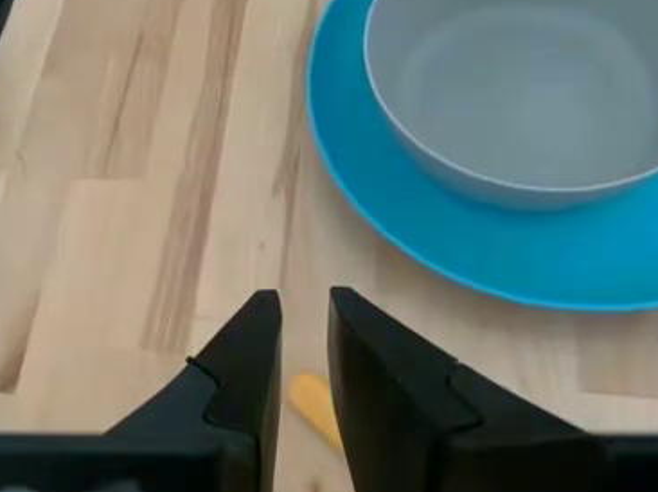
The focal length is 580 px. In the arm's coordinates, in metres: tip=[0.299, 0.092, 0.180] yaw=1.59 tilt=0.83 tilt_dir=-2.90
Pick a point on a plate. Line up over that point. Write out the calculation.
Plate: at (648, 248)
Spot straight below the gripper: (361, 416)
Error right in the image ≈ 0.135 m
Error up in the image ≈ 0.068 m
Image right, in the arm's axes = (cos(yaw), sin(yaw)) = (cos(1.59), sin(1.59)) = (-0.019, 1.000)
Image up, in the arm's axes = (-sin(yaw), cos(yaw)) = (-1.000, -0.019)
Move = error right × image right + error up × image up = 0.135 × (-0.019, 1.000) + 0.068 × (-1.000, -0.019) = (-0.071, 0.134) m
Target = tip + move = (0.299, 0.092) + (-0.071, 0.134) = (0.228, 0.226) m
Length of the move = √((-0.071)² + 0.134²) = 0.152 m
Lined up to begin with (within 0.02 m)? 0.152 ≥ 0.02, so no
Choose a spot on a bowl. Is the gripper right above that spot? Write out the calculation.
Bowl: at (556, 38)
Spot straight below the gripper: (361, 416)
Error right in the image ≈ 0.122 m
Error up in the image ≈ 0.194 m
Image right, in the arm's axes = (cos(yaw), sin(yaw)) = (cos(1.59), sin(1.59)) = (-0.019, 1.000)
Image up, in the arm's axes = (-sin(yaw), cos(yaw)) = (-1.000, -0.019)
Move = error right × image right + error up × image up = 0.122 × (-0.019, 1.000) + 0.194 × (-1.000, -0.019) = (-0.196, 0.118) m
Target = tip + move = (0.299, 0.092) + (-0.196, 0.118) = (0.103, 0.210) m
Length of the move = √((-0.196)² + 0.118²) = 0.229 m
Lined up (within 0.02 m)? 0.229 ≥ 0.02, so no
